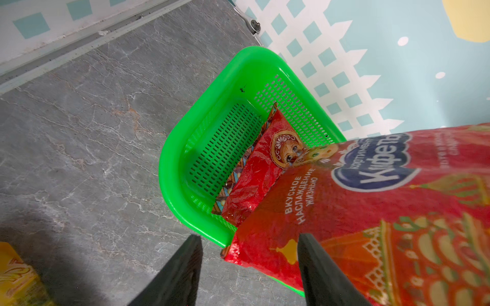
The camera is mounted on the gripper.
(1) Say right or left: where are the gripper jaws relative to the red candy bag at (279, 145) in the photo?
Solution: left
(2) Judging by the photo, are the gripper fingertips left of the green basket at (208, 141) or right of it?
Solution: right
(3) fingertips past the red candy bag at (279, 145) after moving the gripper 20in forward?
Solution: Yes.
